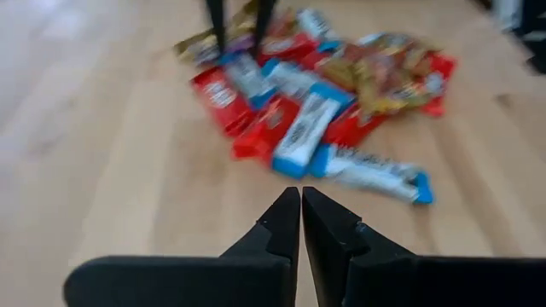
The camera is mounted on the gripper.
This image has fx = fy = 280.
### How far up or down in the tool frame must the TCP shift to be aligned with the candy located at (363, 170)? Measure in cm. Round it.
3 cm down.

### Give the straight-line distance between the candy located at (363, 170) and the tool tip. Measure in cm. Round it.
Roughly 12 cm.

